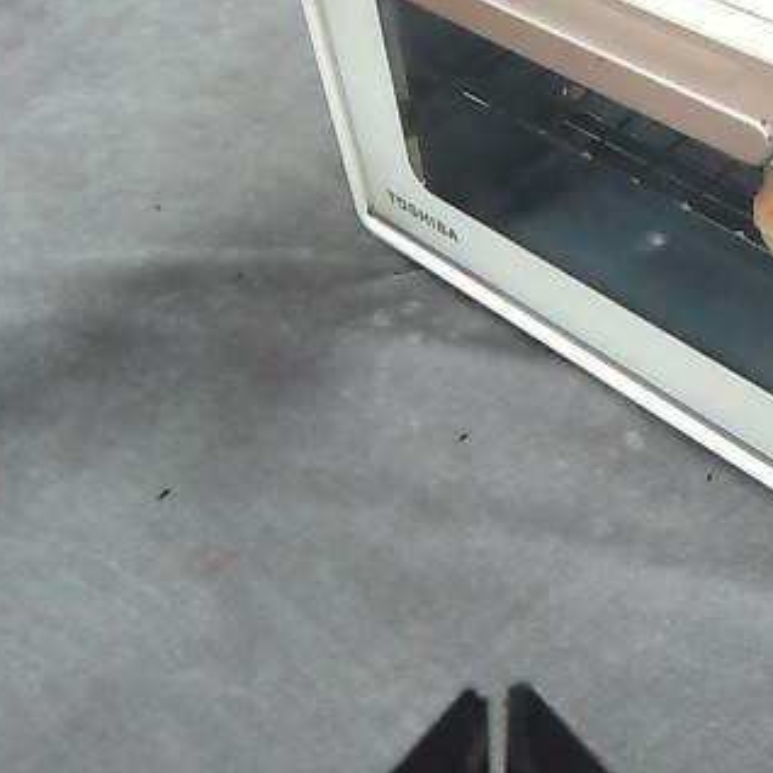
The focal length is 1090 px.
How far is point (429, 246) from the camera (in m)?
0.481
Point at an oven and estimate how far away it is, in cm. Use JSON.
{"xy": [550, 161], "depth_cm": 46.4}
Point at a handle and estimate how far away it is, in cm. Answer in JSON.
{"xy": [732, 100], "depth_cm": 25.0}
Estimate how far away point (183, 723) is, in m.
0.386
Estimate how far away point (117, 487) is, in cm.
45.1
